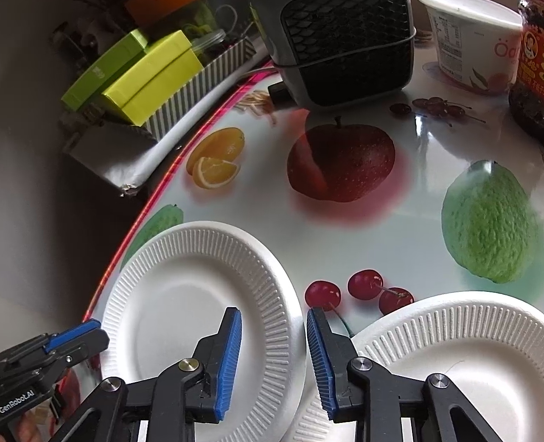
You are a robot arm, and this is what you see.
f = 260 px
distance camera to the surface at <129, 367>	15.8 centimeters
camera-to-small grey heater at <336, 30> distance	13.8 centimeters
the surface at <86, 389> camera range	17.1 centimeters
